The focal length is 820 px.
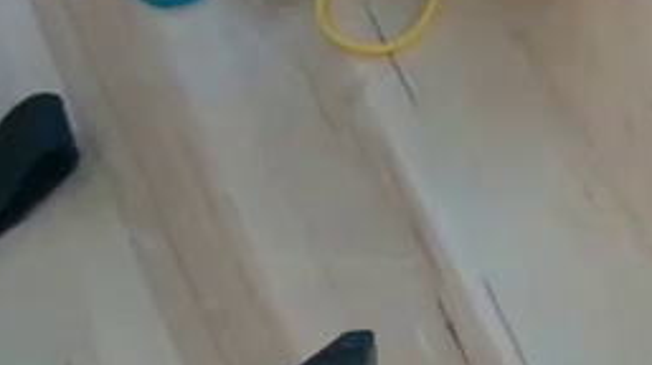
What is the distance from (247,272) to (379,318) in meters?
0.037

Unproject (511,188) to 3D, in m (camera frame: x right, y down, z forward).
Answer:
(0.048, 0.002, 0.208)

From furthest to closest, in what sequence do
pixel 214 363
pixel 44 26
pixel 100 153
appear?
pixel 44 26 → pixel 100 153 → pixel 214 363

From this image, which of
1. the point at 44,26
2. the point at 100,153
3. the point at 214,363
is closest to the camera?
the point at 214,363

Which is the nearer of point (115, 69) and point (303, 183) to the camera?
point (303, 183)

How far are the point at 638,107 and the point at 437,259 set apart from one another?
6.6 centimetres

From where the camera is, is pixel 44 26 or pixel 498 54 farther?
pixel 44 26

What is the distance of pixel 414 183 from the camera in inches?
8.46

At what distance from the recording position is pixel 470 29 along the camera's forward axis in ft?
0.748

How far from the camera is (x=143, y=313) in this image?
0.718 ft

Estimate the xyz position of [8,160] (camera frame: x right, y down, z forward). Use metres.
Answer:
(-0.080, -0.005, 0.227)

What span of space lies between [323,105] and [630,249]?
0.090 m

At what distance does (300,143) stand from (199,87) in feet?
0.115

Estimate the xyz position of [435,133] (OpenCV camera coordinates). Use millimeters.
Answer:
(29, -13, 219)

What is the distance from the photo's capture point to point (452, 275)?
20.3 centimetres

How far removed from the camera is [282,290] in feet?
0.697

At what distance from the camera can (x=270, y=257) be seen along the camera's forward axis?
21.7 centimetres

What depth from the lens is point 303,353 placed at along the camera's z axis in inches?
8.07

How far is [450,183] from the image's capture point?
21.3 centimetres

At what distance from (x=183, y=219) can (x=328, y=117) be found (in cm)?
4.7

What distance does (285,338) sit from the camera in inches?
8.16

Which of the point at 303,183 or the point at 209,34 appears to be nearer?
the point at 303,183

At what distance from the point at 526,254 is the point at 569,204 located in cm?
1.7
